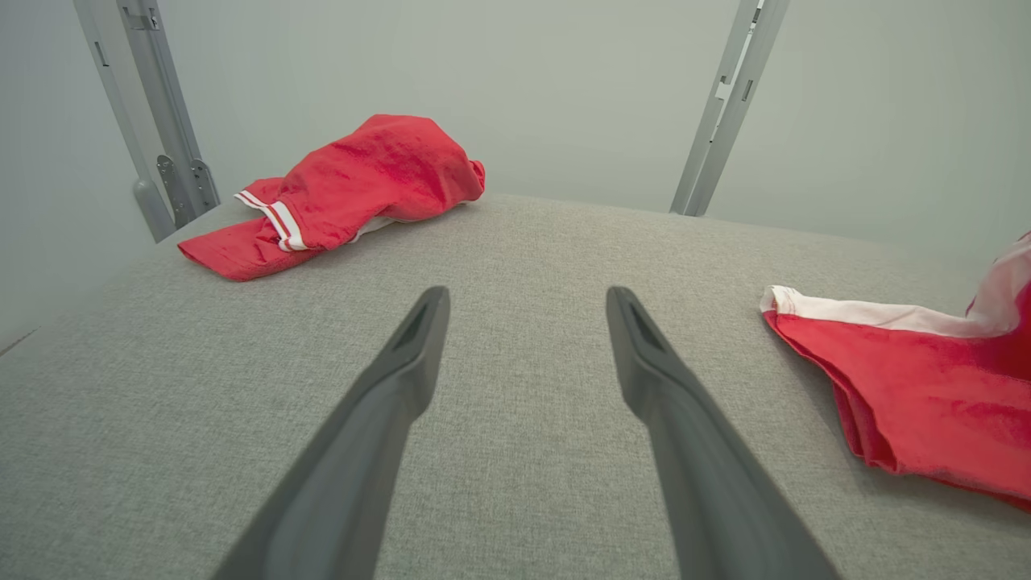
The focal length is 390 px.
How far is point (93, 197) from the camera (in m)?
0.563
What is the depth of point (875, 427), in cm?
20.7
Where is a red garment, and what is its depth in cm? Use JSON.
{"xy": [395, 174], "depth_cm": 35.9}
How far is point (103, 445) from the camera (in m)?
0.184
